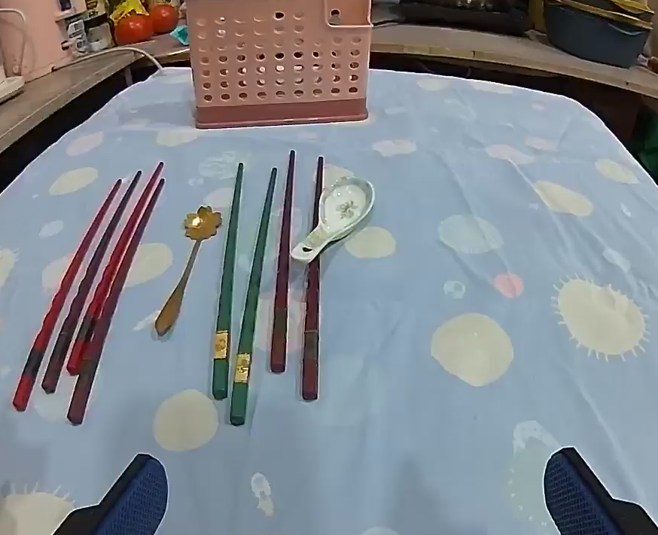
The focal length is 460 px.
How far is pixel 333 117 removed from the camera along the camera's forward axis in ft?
1.57

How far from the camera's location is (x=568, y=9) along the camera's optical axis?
697mm

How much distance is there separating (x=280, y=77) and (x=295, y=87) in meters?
0.02

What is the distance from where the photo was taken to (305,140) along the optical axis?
1.432 ft

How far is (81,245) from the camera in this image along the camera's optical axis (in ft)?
1.06

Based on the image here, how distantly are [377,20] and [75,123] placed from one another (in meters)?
0.63

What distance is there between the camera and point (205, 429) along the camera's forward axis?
20.4cm

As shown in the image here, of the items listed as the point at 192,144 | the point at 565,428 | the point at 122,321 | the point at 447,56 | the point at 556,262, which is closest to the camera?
the point at 565,428

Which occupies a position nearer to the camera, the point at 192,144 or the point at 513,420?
the point at 513,420

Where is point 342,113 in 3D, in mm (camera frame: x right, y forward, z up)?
(13, 481, 165)

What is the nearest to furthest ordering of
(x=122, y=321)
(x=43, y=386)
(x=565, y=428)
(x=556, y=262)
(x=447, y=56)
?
(x=565, y=428)
(x=43, y=386)
(x=122, y=321)
(x=556, y=262)
(x=447, y=56)

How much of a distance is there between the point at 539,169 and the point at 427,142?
0.359 feet

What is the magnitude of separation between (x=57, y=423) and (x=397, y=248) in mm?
231

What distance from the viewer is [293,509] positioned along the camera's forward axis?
17.2cm

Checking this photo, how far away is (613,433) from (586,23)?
2.648ft

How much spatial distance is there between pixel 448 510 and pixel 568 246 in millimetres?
217

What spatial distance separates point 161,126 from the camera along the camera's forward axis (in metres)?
0.48

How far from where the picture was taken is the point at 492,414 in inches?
8.08

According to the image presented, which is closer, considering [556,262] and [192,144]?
[556,262]

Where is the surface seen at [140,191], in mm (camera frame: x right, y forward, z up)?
(-162, 378, 68)

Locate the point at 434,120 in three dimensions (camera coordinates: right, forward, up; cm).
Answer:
(11.1, 48.0, 16.0)

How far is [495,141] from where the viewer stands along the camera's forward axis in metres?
0.44
